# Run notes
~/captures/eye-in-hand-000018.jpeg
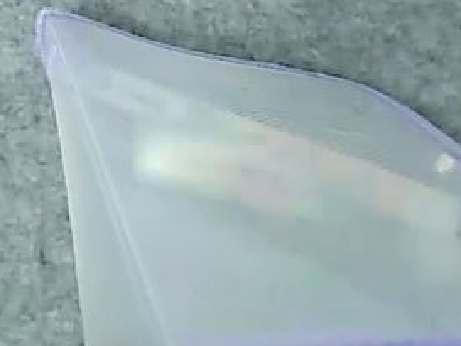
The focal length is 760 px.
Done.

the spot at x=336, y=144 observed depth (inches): 10.6
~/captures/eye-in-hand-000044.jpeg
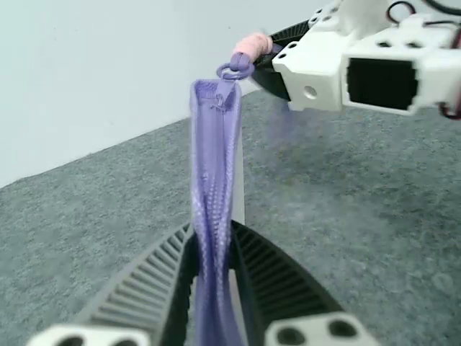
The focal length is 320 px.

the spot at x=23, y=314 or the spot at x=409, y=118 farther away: spot at x=409, y=118
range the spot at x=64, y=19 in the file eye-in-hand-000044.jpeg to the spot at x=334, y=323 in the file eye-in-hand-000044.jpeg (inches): 19.0
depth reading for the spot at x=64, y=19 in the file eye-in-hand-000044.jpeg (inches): 16.7
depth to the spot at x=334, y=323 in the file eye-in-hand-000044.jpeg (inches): 2.9
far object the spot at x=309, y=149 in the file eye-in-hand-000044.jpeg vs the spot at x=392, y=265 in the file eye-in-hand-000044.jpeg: spot at x=309, y=149 in the file eye-in-hand-000044.jpeg
